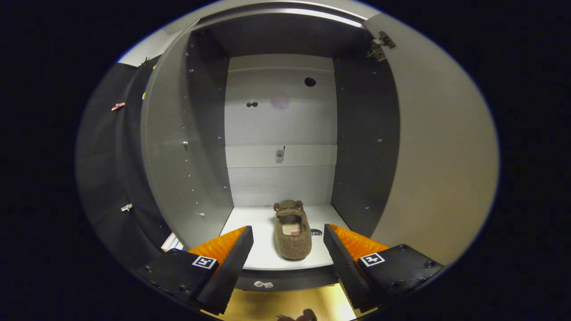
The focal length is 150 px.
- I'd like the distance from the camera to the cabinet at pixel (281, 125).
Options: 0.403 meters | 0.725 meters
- 0.403 meters
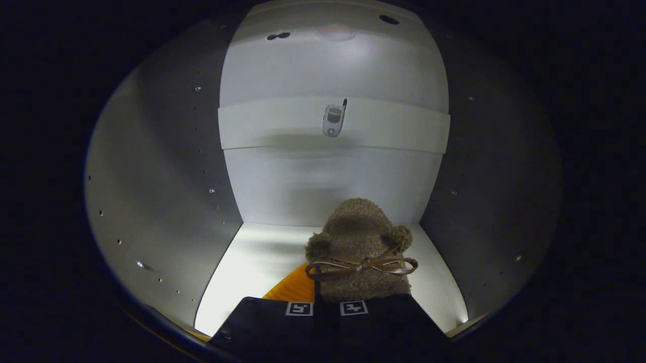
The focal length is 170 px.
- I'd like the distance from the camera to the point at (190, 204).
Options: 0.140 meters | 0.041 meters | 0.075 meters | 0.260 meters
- 0.140 meters
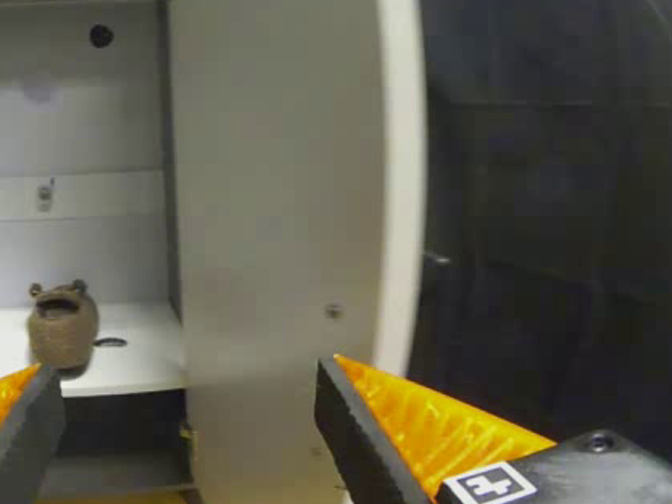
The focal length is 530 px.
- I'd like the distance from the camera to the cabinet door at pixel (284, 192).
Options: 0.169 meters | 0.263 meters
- 0.263 meters
